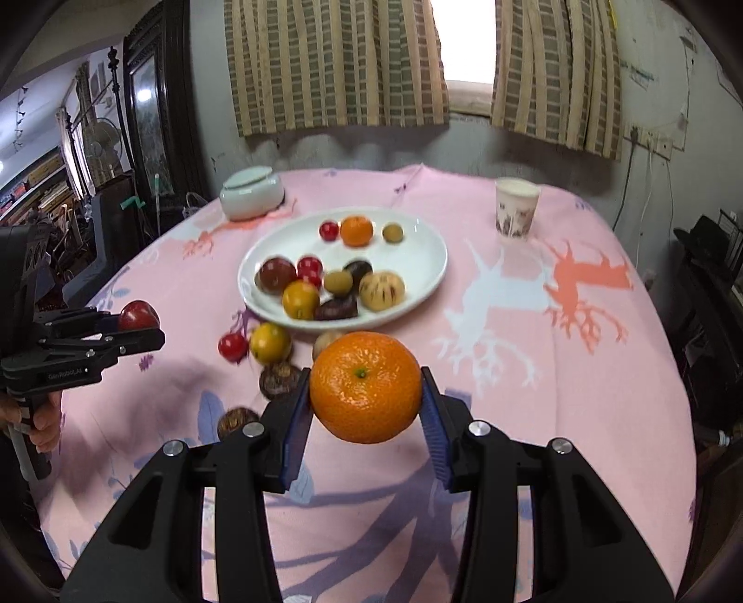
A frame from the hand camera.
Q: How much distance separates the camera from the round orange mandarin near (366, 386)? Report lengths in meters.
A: In camera coordinates, the round orange mandarin near (366, 386) has a depth of 0.098 m.
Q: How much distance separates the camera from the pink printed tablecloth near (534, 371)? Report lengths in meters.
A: In camera coordinates, the pink printed tablecloth near (534, 371) has a depth of 0.220 m.
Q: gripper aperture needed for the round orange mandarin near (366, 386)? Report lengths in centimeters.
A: Width-wise, the round orange mandarin near (366, 386) comes in at 4.2 cm.
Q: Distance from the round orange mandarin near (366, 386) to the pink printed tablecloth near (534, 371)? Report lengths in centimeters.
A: The real-world distance between the pink printed tablecloth near (534, 371) and the round orange mandarin near (366, 386) is approximately 19.6 cm.
